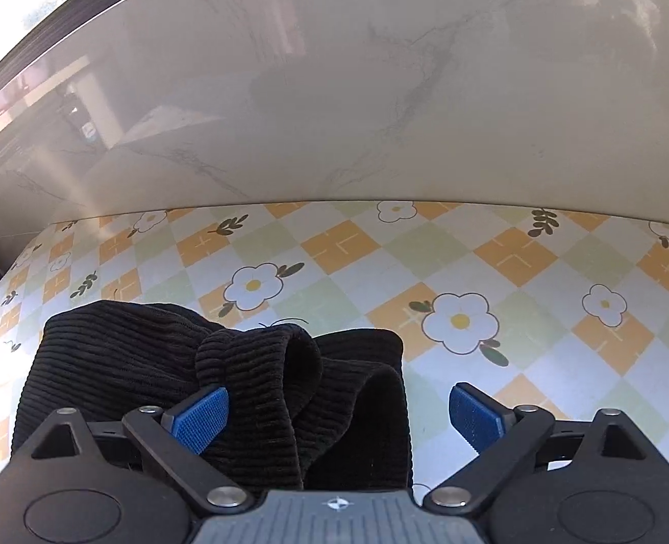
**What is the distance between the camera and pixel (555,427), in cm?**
7.5 centimeters.

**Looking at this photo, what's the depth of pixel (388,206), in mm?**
338 millimeters.

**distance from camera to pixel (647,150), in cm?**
22.6 centimeters.

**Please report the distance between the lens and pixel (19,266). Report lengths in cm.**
45.3 centimeters.

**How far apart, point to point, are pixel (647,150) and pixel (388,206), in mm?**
247 millimeters.

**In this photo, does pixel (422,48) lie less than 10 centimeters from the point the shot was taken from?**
Nope.

